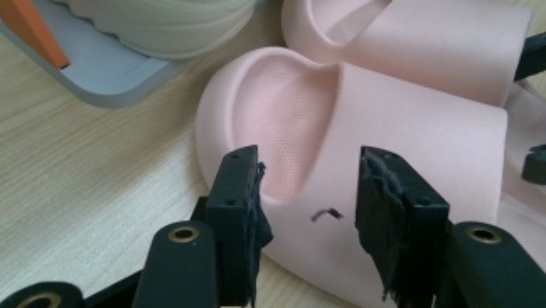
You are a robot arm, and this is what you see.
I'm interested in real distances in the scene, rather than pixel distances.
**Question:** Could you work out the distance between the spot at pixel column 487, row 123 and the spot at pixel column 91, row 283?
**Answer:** 18.4 centimetres

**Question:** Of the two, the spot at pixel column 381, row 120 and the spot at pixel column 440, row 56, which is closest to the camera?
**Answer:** the spot at pixel column 381, row 120

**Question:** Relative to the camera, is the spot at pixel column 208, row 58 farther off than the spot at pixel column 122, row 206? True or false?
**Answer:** true

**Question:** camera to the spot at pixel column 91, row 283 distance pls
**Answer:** 15.5 centimetres

